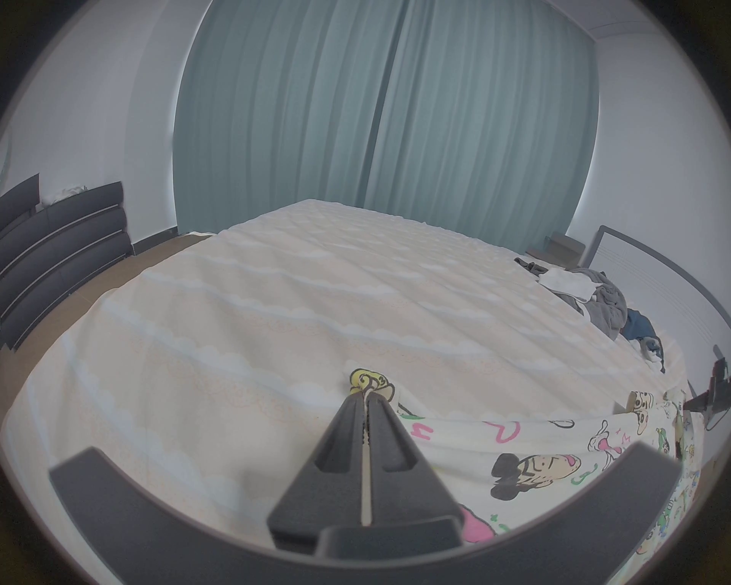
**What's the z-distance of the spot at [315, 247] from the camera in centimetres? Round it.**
Approx. 34cm

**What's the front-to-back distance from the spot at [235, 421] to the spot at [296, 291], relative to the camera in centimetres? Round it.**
Approx. 13cm

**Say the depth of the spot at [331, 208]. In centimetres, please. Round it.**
Approx. 78cm

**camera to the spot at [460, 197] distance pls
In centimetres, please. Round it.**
Approx. 111cm

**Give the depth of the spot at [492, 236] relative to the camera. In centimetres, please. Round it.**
Approx. 124cm

